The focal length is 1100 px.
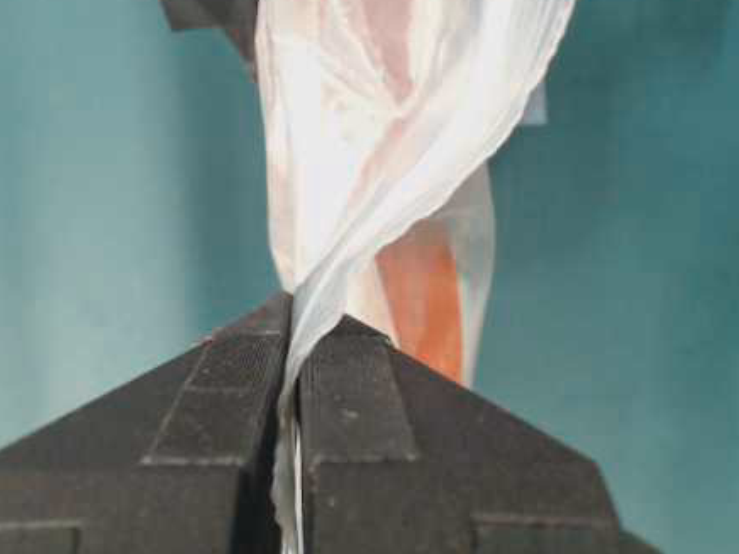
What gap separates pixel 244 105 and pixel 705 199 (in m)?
0.141

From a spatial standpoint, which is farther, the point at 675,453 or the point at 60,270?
the point at 675,453

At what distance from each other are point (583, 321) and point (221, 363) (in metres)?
0.244

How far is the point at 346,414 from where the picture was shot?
104 mm

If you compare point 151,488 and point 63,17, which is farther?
point 63,17

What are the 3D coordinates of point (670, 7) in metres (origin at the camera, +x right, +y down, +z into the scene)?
(0.085, -0.077, 0.318)

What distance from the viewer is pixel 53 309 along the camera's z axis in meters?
0.331

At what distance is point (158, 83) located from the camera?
312 mm

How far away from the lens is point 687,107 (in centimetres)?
32.9

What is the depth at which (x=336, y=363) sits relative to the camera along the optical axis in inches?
4.69

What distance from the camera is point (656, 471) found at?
0.369 m

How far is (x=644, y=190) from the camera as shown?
13.22 inches

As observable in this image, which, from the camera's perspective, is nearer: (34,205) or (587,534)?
(587,534)

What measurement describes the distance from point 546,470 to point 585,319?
10.41 inches

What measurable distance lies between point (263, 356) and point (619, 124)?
22.9cm

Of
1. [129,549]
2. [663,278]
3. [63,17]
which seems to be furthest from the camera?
[663,278]

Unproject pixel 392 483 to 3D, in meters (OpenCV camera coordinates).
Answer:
(0.002, 0.016, 0.088)

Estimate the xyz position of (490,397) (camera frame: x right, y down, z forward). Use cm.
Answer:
(3.9, 3.8, 35.4)

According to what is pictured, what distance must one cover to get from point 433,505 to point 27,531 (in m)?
0.030

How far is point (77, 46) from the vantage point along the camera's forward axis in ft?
1.004

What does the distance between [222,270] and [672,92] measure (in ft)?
0.467

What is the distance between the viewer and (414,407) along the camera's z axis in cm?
10.5

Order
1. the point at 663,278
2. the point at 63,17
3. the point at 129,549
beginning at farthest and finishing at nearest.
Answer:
the point at 663,278 → the point at 63,17 → the point at 129,549
